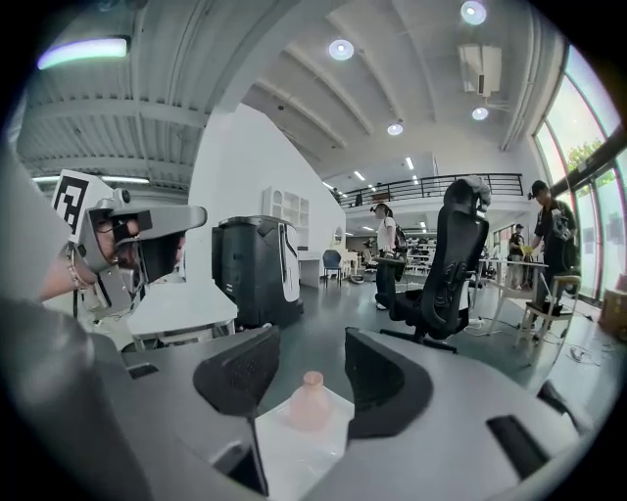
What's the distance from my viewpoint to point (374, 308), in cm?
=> 194.8 cm
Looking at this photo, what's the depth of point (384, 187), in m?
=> 6.144 m
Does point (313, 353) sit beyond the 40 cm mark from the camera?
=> yes
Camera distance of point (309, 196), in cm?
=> 336.8 cm
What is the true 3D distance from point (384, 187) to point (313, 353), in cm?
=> 714.9 cm
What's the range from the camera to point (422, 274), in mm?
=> 5517 mm
